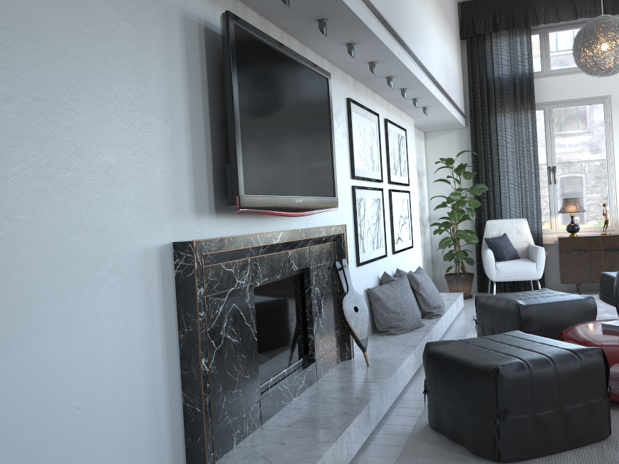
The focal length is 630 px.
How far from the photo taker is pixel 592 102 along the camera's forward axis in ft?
22.0

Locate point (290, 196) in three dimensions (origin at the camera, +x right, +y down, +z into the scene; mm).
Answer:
(-82, -152, 2708)

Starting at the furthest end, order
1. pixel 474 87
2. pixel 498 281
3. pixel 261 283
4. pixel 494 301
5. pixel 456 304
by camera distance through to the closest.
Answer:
1. pixel 474 87
2. pixel 498 281
3. pixel 456 304
4. pixel 494 301
5. pixel 261 283

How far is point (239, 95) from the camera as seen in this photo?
7.58 feet

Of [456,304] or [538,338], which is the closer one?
[538,338]

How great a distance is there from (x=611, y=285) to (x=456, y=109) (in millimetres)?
2608

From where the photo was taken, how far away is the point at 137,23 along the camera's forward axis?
6.35 ft

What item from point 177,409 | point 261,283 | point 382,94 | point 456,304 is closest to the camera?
point 177,409

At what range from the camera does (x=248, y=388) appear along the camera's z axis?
8.03 ft

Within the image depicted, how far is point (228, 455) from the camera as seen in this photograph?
2248 millimetres

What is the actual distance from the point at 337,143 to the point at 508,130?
3747 mm

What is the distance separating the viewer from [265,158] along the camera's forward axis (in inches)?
98.3

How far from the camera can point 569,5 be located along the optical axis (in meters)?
6.58

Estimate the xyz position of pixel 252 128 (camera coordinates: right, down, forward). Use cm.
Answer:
(-22, -39, 240)

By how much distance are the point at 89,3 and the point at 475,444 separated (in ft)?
6.68

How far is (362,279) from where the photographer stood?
4.18 m

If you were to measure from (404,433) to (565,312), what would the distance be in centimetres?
161

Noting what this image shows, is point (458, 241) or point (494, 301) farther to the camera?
point (458, 241)

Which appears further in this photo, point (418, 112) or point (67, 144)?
point (418, 112)

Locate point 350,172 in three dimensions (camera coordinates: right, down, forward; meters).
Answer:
(0.27, -0.38, 4.04)

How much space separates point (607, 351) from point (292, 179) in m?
1.65

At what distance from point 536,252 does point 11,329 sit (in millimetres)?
5690

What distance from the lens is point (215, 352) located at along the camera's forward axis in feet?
7.29
